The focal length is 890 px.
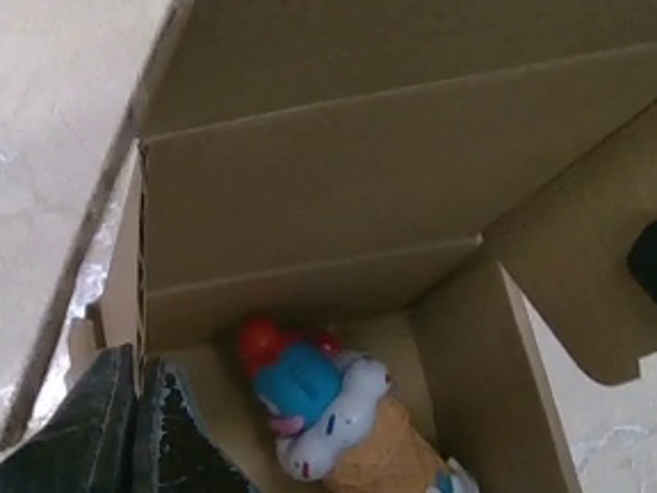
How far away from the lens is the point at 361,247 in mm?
207

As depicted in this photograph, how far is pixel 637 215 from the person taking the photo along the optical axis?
7.07 inches

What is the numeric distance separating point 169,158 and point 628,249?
0.10m

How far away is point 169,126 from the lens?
123 mm

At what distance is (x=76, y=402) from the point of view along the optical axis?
0.382ft

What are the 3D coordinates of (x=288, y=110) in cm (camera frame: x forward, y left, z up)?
(12.8, 0.6, 2.0)

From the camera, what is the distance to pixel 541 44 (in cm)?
12.9

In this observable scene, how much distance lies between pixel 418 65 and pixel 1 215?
0.18 meters

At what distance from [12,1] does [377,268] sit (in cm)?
15.7

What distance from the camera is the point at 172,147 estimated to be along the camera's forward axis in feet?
0.42

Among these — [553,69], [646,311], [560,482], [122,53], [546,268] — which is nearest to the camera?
[553,69]

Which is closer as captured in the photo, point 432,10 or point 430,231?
point 432,10

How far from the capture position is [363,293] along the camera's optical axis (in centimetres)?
25.0

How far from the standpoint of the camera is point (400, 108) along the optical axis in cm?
13.8

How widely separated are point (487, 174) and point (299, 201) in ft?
0.12

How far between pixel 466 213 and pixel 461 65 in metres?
0.08

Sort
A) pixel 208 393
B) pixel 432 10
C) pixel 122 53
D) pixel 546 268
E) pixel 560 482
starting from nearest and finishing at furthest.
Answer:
pixel 432 10 < pixel 546 268 < pixel 560 482 < pixel 208 393 < pixel 122 53

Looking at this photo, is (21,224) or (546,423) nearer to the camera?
(546,423)

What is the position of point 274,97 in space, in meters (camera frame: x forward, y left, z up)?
(0.123, 0.008, 0.021)

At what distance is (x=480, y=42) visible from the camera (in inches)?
4.83

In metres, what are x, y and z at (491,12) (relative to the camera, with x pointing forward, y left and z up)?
(0.115, -0.020, 0.029)

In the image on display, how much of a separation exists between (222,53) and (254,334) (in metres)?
0.15

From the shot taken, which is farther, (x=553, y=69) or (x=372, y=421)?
(x=372, y=421)
